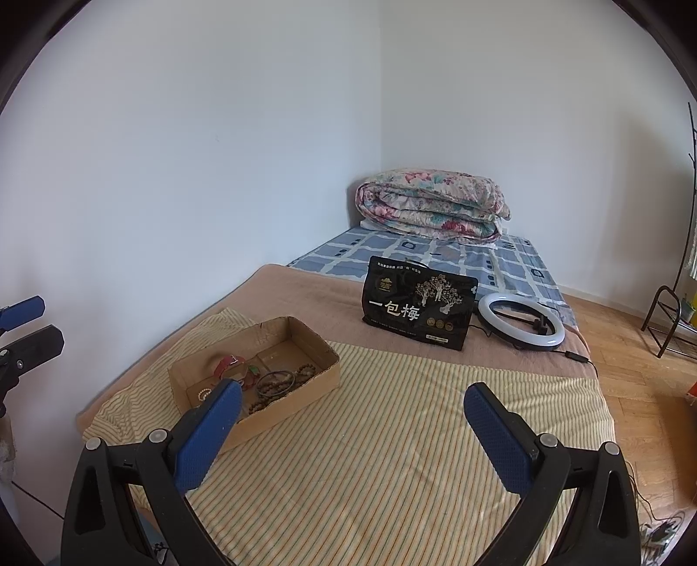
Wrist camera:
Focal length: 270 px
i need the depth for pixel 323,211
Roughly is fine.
110 centimetres.

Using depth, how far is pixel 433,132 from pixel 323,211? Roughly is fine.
94 centimetres.

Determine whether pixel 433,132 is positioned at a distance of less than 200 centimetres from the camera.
Yep.

